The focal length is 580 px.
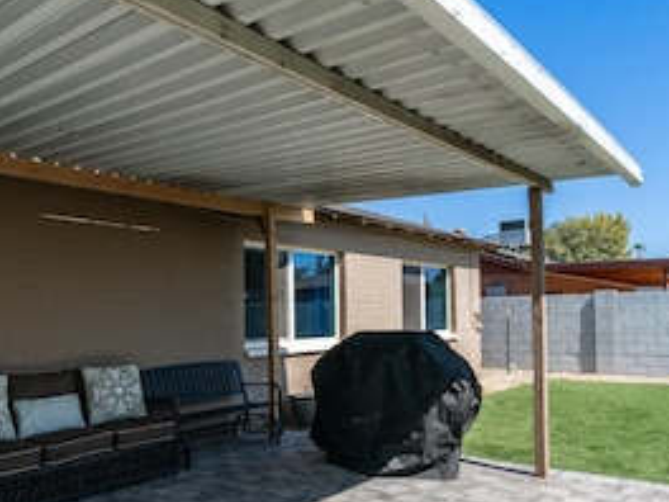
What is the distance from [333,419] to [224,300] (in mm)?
2415

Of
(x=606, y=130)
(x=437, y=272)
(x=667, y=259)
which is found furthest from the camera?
(x=667, y=259)

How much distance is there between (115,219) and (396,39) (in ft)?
14.1

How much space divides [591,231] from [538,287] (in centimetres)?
4688

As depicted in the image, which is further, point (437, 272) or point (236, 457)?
point (437, 272)

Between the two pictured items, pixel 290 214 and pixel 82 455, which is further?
pixel 290 214

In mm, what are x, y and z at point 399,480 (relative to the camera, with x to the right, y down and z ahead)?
(580, 1987, 4902)

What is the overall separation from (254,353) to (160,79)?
191 inches

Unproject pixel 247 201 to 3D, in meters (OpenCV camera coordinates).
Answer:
(-0.94, -0.53, 6.69)

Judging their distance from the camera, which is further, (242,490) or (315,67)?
(242,490)

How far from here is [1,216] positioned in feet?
17.2

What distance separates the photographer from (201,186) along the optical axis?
6.21 metres

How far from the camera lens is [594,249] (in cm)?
4700

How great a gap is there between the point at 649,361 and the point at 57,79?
1205 centimetres

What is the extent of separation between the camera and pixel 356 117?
3887mm

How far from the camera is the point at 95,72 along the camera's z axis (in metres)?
3.26

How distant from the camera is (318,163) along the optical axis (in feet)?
16.9

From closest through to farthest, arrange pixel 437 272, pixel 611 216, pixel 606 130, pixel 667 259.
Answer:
pixel 606 130 → pixel 437 272 → pixel 667 259 → pixel 611 216

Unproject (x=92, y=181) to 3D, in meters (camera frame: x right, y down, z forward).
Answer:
(-2.05, -0.58, 5.27)

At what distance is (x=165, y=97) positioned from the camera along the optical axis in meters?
3.60

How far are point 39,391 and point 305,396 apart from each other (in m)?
3.35

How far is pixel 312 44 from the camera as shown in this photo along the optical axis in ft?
9.27

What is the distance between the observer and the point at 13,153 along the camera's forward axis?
4871mm
